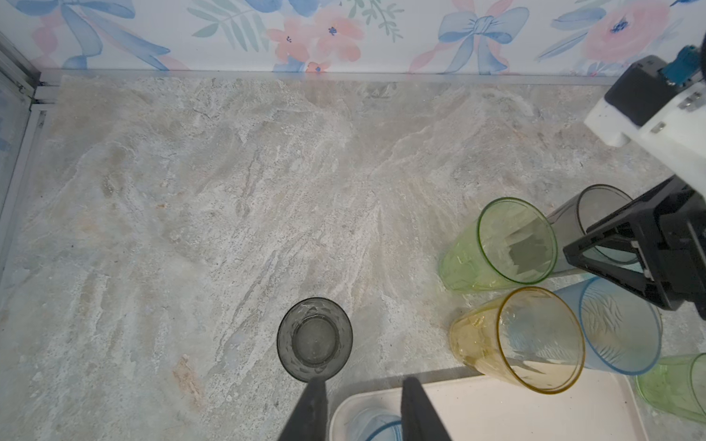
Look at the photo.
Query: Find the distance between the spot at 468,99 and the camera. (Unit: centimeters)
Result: Roughly 53.2 centimeters from the viewpoint.
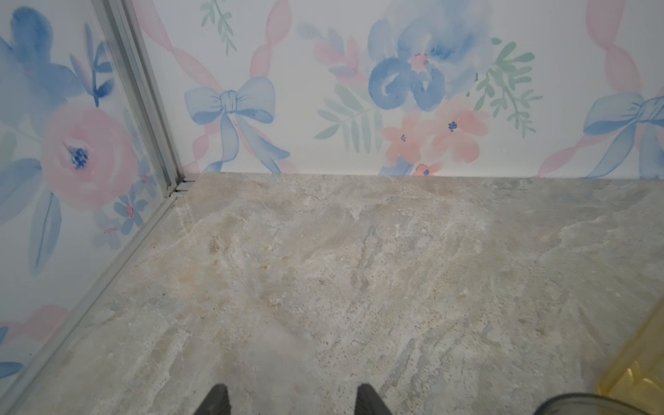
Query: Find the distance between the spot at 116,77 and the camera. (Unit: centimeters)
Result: Roughly 38.4 centimeters from the viewpoint.
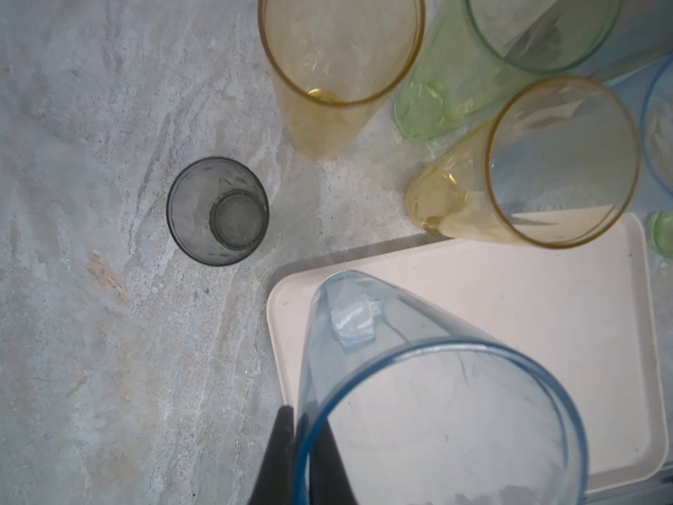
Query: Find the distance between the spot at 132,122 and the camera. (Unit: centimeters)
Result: Roughly 25.4 centimeters from the viewpoint.
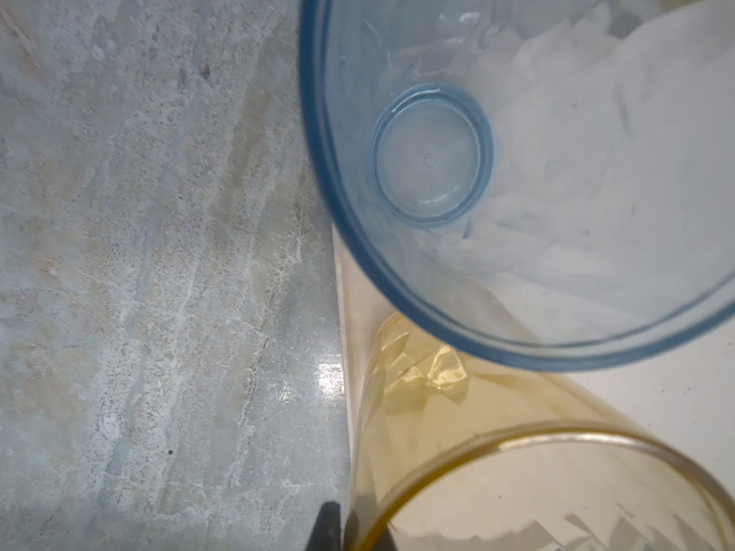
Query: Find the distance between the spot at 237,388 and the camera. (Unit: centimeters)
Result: Roughly 21.3 centimeters from the viewpoint.
